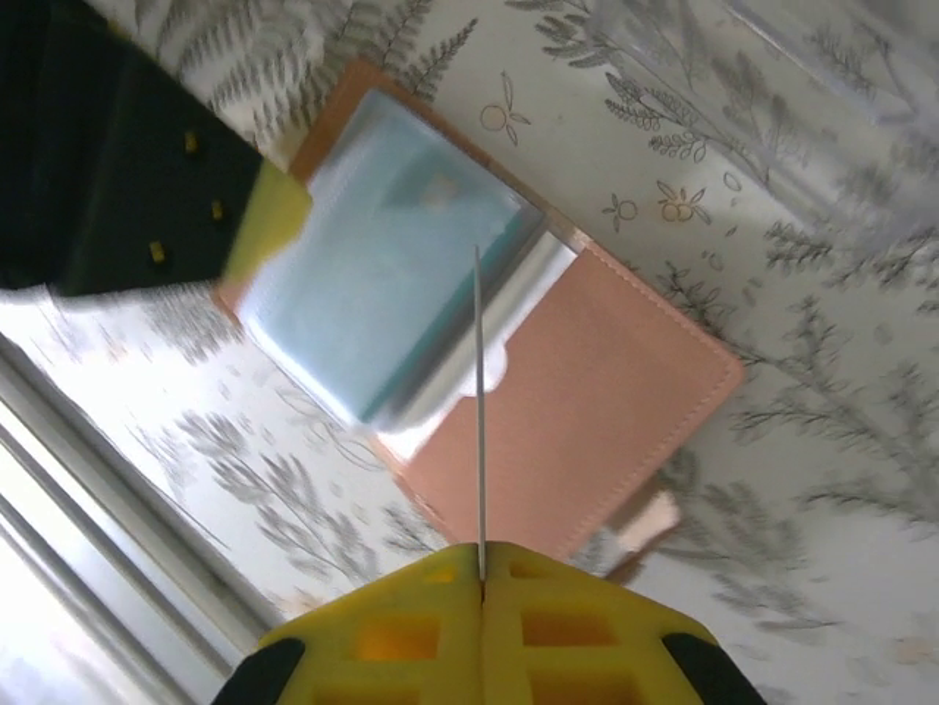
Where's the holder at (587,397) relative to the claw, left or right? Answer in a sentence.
The answer is right.
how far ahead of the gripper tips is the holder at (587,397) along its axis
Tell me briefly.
78 millimeters along the approach axis.
